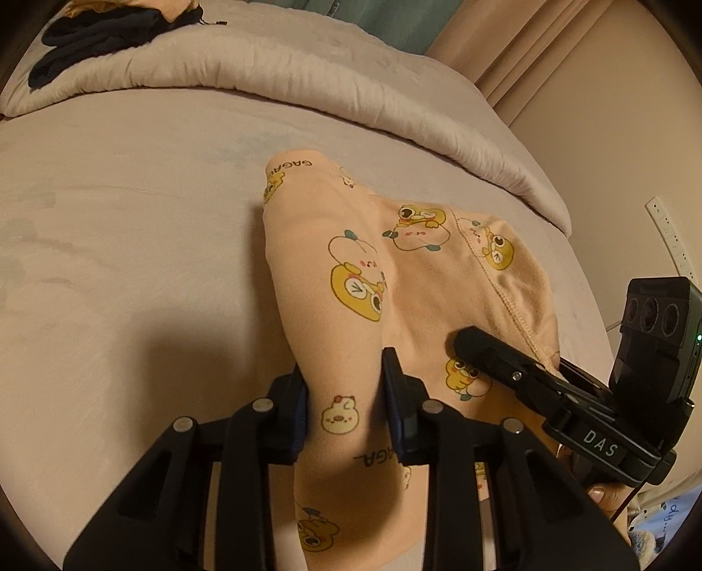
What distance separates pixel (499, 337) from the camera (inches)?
5.1 in.

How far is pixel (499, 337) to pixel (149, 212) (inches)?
10.2 in.

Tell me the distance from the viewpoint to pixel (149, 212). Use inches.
6.5 in.

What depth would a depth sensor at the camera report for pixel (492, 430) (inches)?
2.7 in.

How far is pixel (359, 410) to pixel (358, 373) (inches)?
0.5 in.

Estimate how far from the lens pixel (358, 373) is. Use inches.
3.7 in.

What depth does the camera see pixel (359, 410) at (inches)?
3.5 in.

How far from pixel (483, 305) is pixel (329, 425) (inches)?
4.0 in.

